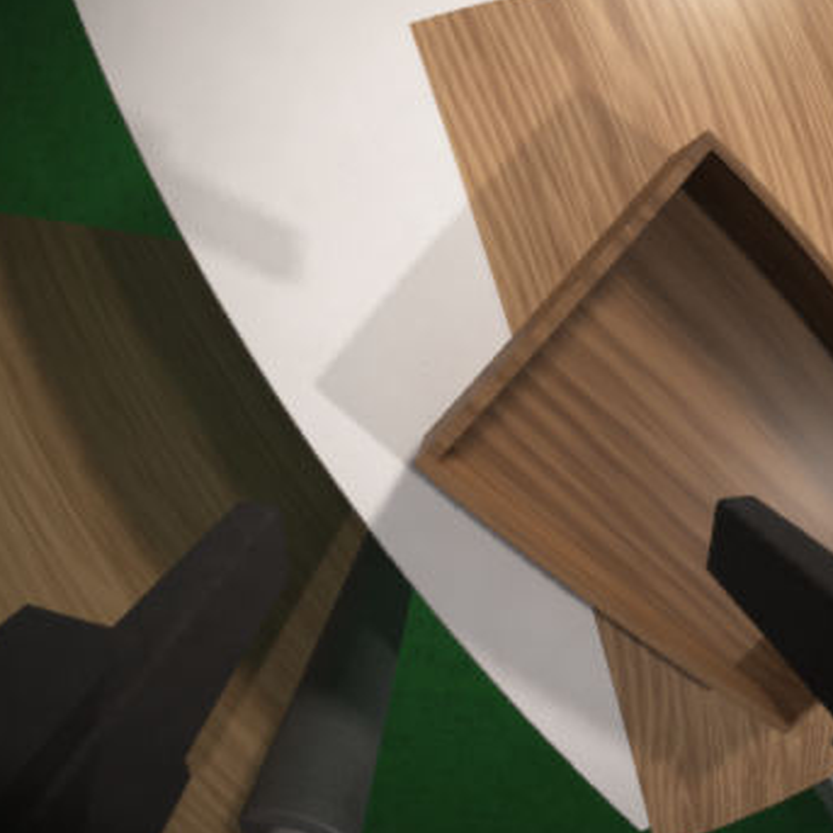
Operator: Is the tray at (700, 418) within a radius of 6.5 centimetres around the gripper fingertips? (Y/N)
Robot: N
Operator: In this wrist-cam shot, is pixel (275, 319) on the left or the right side of the fingers?
Robot: left
Operator: The gripper must shift which way to line up with pixel (576, 30), left or right?
Robot: right
Operator: If I want the jaws centered on pixel (275, 319) vertically in the wrist view, how far up or down do I go, in cm? Spell it out.
Robot: five centimetres up
